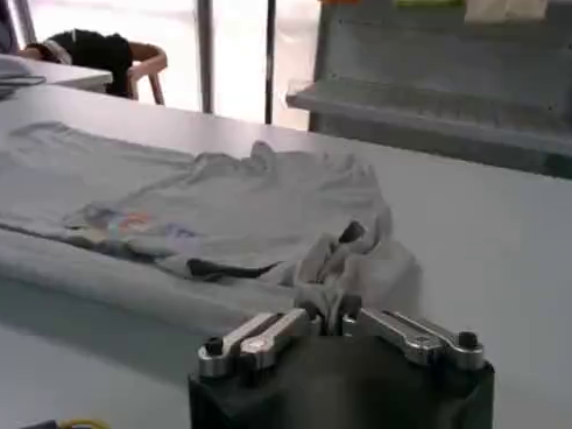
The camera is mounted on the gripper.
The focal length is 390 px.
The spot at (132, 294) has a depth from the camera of 27.7 cm.
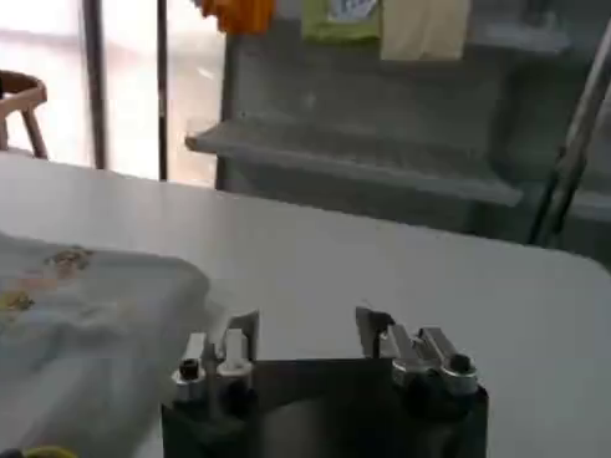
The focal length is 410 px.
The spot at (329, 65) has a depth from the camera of 135.6 cm.
